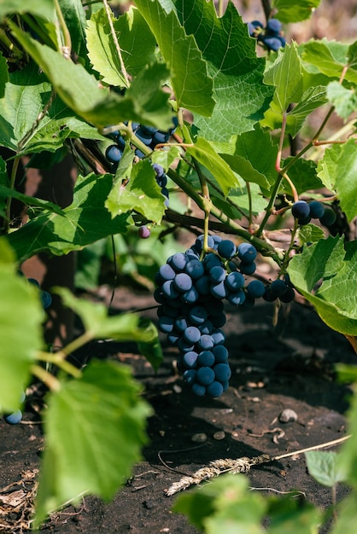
Give me the longest visible dimension of the green leaf near 91,436. Give it in cm. No need to be exact. Use a full sentence.
Answer:
Tip to tip, the green leaf near 91,436 measures about 11 cm.
Depth check: which is nearer the camera, the green leaf near 91,436 or the grape bunch near 205,307? Use a full sentence.
Answer:
Comparing the green leaf near 91,436 and the grape bunch near 205,307, the smaller distance from the camera belongs to the green leaf.
